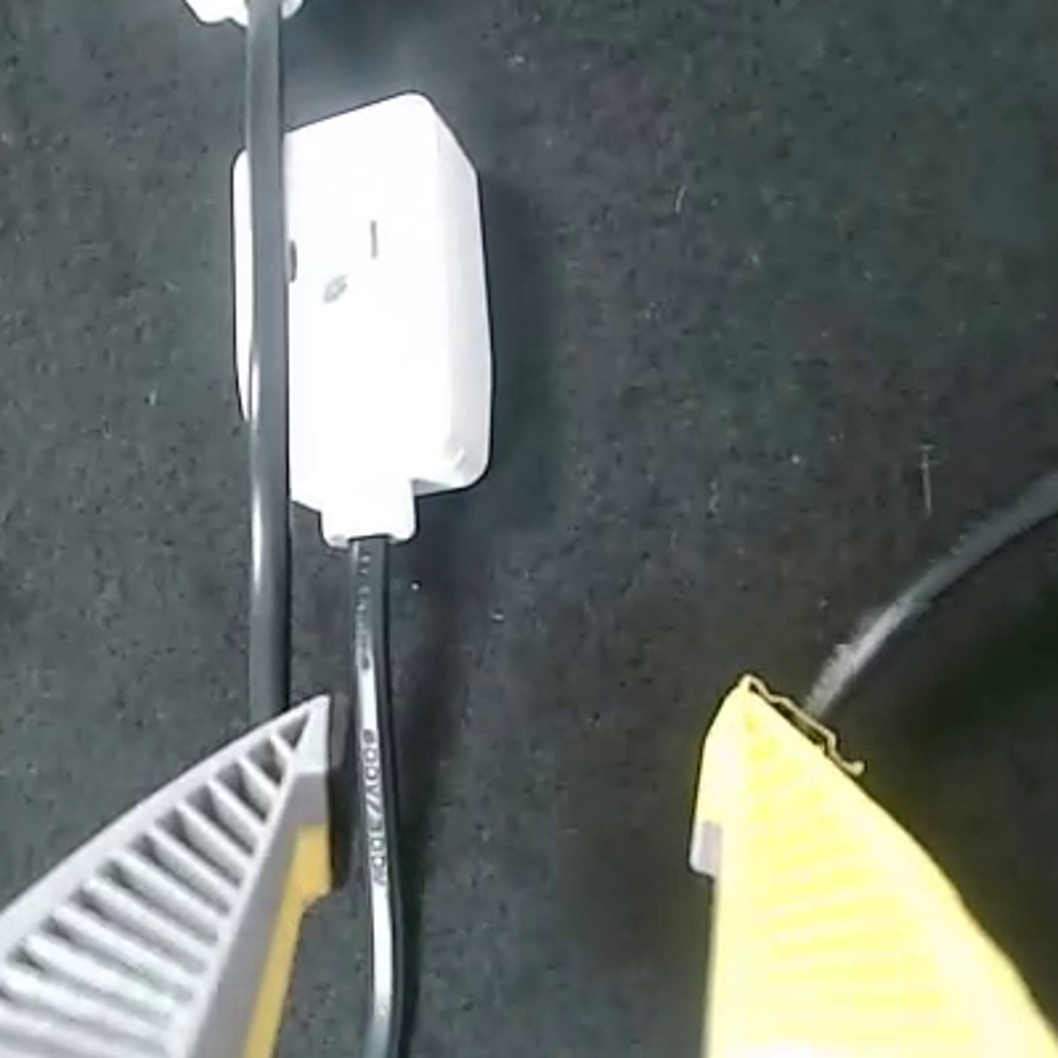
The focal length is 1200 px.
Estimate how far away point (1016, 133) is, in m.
0.146
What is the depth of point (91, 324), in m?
0.193
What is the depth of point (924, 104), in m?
0.150
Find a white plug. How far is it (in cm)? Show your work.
Position in the image: (391, 375)
Edges: (385, 102), (393, 537)
Apparent size = √((393 − 385)² + (537 − 102)²) = 435 px
Actual size ≈ 5.6 cm
Depth = focal length × actual size / apparent size = 1200 × 5.6 / 435 = 15.4 cm
